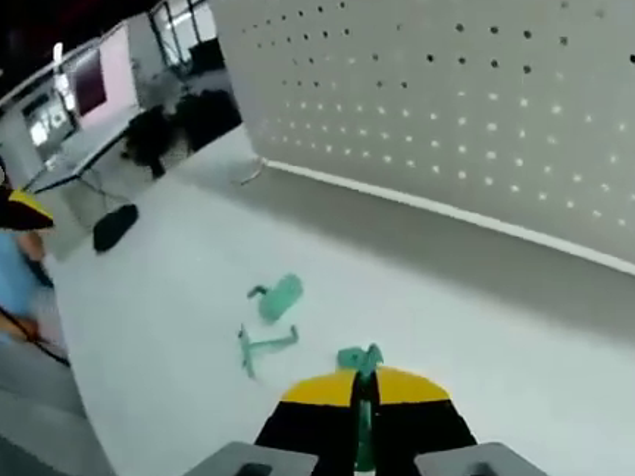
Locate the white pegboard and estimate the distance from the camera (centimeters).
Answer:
[535, 53], 14.1 centimeters

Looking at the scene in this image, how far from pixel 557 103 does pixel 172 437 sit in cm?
37.1

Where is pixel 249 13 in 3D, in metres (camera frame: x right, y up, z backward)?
(-0.089, 0.252, -0.283)

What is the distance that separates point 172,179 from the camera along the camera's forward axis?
52.7cm

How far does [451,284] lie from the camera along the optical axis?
230 millimetres

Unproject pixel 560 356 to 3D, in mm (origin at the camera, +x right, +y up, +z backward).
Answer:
(163, -86, -155)

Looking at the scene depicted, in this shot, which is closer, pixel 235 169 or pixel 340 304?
pixel 340 304

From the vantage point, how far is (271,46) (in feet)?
0.98

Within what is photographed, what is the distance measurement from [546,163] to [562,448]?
0.678 ft

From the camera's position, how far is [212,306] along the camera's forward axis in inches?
10.88

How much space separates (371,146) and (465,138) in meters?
0.10

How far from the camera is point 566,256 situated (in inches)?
8.25

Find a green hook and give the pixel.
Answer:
[366,359]

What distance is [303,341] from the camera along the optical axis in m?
0.23

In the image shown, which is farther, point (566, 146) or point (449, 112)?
point (449, 112)

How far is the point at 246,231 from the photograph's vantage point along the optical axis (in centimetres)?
35.0

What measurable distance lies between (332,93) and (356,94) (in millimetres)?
29

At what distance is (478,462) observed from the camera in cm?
4.7

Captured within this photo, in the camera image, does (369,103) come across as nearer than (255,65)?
Yes
